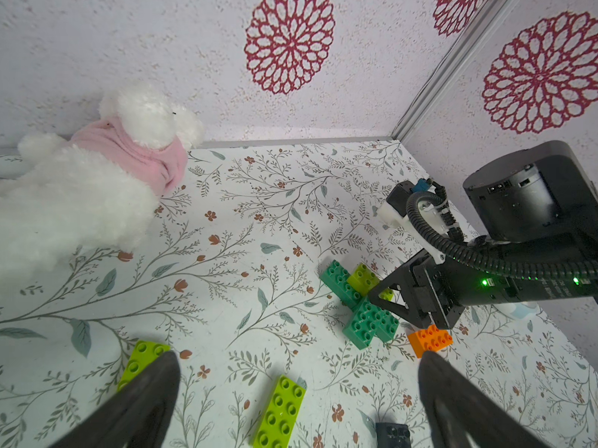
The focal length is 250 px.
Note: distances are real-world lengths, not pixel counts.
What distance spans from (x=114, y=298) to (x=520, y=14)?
2.914 ft

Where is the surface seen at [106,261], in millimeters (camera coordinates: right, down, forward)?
(-225, 41, 296)

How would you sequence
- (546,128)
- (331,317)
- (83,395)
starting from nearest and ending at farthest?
(83,395) → (331,317) → (546,128)

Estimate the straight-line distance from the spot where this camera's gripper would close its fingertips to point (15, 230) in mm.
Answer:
220

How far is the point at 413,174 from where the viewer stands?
675mm

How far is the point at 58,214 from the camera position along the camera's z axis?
20.0cm

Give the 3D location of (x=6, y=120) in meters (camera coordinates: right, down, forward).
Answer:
(-0.384, -0.128, 0.331)

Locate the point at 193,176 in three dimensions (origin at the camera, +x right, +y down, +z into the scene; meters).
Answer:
(-0.172, -0.074, 0.412)

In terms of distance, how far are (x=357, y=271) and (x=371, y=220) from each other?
154 mm

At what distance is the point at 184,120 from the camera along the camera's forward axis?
0.335m

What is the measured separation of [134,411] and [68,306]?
272 millimetres

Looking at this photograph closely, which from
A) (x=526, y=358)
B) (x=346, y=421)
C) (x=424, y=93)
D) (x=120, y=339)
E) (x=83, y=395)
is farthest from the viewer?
(x=424, y=93)

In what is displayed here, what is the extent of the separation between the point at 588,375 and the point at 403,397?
465 millimetres

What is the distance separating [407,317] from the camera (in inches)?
11.92

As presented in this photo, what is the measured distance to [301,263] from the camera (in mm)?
389

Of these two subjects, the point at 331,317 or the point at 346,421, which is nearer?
the point at 346,421

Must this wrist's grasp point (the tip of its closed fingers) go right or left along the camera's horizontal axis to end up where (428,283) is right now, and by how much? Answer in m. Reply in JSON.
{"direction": "right", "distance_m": 0.132}

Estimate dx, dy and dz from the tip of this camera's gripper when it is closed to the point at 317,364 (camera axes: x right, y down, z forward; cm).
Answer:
(2.2, 11.6, 22.1)

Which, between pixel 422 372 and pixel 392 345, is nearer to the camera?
pixel 422 372

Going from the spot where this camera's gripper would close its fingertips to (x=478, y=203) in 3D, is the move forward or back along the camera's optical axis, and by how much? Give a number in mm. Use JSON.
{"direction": "forward", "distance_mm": 114}

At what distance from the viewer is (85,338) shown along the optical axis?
253 mm

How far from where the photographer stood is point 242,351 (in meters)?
0.295

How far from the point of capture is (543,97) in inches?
20.94

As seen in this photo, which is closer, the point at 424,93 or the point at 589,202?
the point at 589,202

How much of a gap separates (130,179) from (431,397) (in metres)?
0.300

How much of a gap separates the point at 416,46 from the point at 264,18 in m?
0.382

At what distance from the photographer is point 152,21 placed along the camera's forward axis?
1.071 feet
